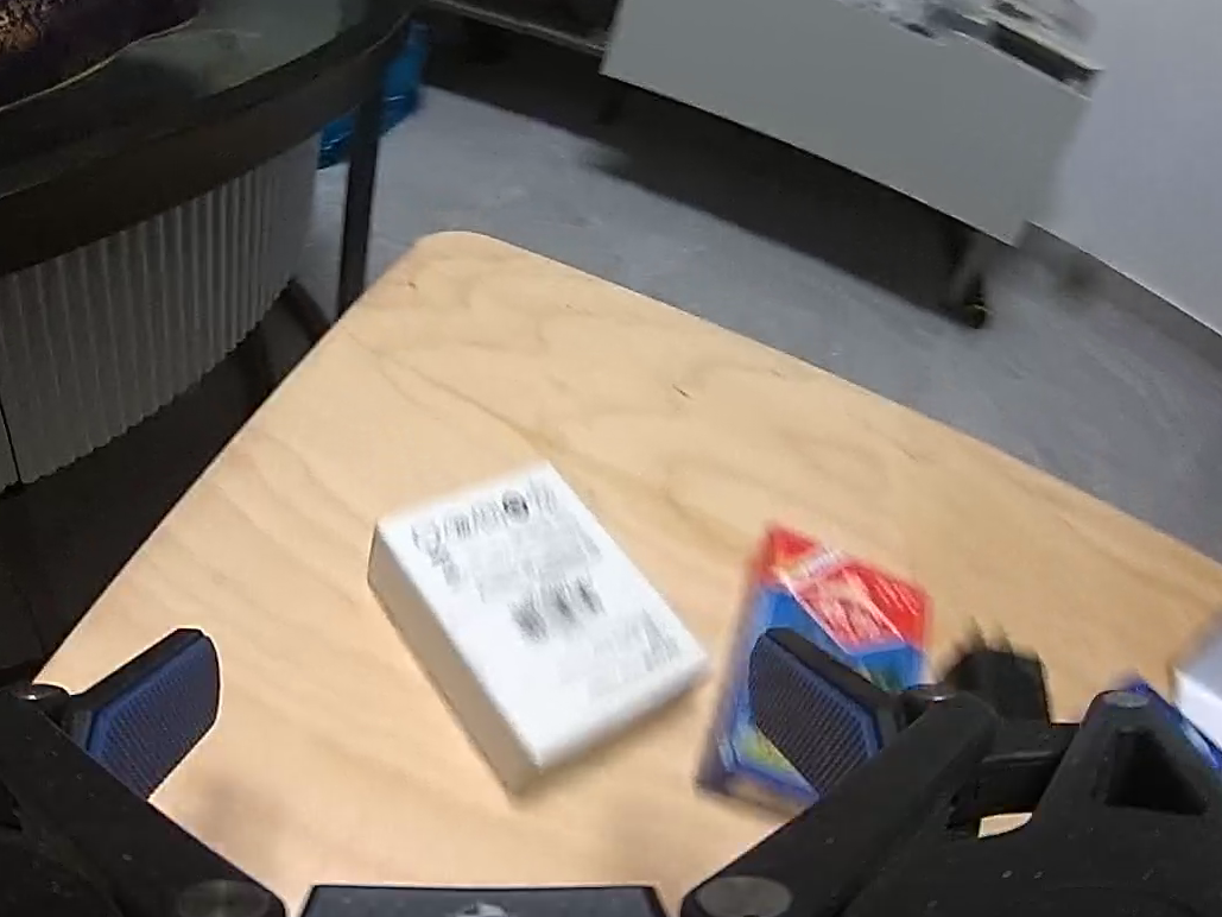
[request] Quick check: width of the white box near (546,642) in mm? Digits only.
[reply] 60
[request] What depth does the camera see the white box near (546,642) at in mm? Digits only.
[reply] 210
